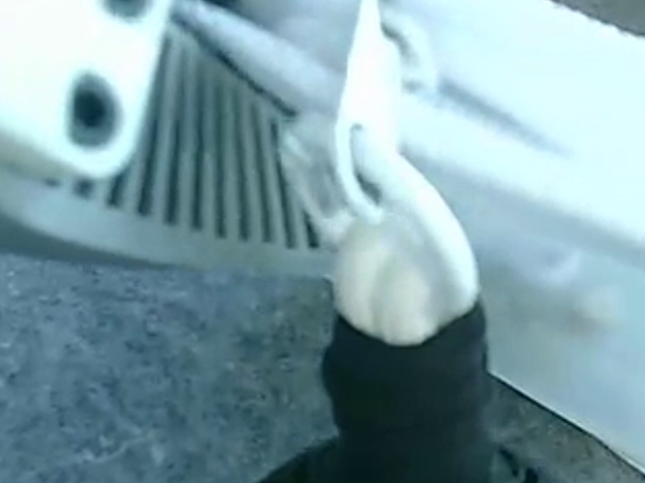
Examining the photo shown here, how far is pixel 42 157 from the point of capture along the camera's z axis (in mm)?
83

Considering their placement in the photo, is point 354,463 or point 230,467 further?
point 230,467

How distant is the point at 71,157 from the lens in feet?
0.28

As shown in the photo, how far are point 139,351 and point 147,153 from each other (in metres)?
0.16

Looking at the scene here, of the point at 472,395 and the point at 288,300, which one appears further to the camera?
the point at 288,300

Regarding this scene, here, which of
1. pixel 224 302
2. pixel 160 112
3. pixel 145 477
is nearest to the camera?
pixel 160 112

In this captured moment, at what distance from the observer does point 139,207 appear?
3.95 inches

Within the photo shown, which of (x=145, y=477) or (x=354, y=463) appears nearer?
(x=354, y=463)

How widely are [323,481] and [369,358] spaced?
2.1 centimetres

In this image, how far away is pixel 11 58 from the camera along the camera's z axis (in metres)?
0.08

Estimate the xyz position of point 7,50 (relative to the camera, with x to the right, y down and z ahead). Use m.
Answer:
(-0.023, -0.014, 0.076)

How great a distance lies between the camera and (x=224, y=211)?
0.363 feet

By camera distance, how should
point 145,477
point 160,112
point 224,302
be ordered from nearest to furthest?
point 160,112, point 145,477, point 224,302

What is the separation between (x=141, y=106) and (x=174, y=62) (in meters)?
0.01

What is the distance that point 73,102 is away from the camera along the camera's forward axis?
8.5 centimetres

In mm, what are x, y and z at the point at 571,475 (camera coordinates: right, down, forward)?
(73, 69, 264)

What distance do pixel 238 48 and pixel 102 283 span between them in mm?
164

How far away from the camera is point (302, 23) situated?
0.11 metres

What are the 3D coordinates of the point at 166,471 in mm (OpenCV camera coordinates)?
(-38, 57, 237)

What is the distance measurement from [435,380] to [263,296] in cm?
17.2

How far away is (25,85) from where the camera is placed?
0.256ft

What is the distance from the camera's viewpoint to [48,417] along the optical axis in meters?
0.24
